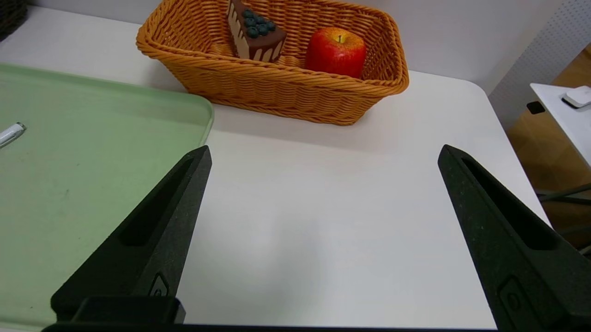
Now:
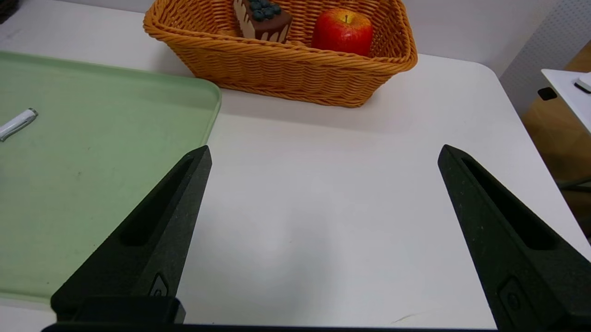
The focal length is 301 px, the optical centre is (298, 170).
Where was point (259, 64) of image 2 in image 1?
[252, 82]
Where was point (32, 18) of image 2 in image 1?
[22, 26]
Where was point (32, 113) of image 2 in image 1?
[20, 127]
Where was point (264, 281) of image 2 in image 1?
[252, 305]
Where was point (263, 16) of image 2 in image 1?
[257, 33]
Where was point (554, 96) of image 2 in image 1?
[542, 110]
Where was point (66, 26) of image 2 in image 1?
[58, 36]
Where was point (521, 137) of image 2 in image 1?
[508, 158]
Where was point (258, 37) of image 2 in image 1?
[252, 53]
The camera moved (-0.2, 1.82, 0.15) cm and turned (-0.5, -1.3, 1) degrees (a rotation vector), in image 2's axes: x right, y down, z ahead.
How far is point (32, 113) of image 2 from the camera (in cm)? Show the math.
Match in image 1: (20, 127)
Lens distortion: small
Without the rotation = (20, 127) rotated by (0.5, 1.3, -1) degrees = (31, 130)
Parallax in y = 130 - 113 = 17 px
Pixels from centre = 130 - 170 = -40 px
Depth = (focal length * move down - pixels from centre * move ahead) / parallax = (301 * 1.82 - (-40) * 0.15) / 17 = (547.82 - (-6)) / 17 = 553.82 / 17 = 32.6 cm
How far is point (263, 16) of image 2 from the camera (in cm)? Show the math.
Match in image 1: (257, 33)
Lens distortion: small
Without the rotation = (257, 33) rotated by (0.5, 1.3, -1) degrees = (261, 31)
Parallax in y = 31 - 16 = 15 px
Pixels from centre = 31 - 170 = -139 px
Depth = (focal length * move down - pixels from centre * move ahead) / parallax = (301 * 1.82 - (-139) * 0.15) / 15 = (547.82 - (-20.85)) / 15 = 568.67 / 15 = 37.9 cm
